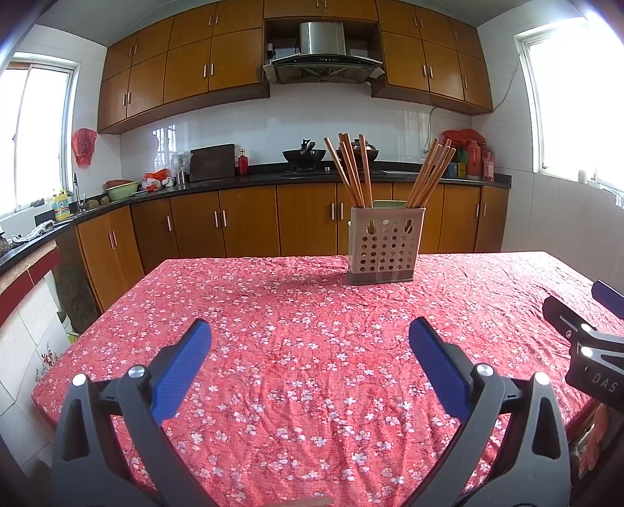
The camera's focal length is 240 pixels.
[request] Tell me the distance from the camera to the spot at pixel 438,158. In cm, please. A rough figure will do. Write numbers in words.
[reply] Thirty-five centimetres.
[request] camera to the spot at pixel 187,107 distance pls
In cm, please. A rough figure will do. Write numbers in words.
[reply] One hundred fifty-four centimetres.
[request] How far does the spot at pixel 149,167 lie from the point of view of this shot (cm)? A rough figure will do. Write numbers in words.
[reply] One hundred eighty-two centimetres.
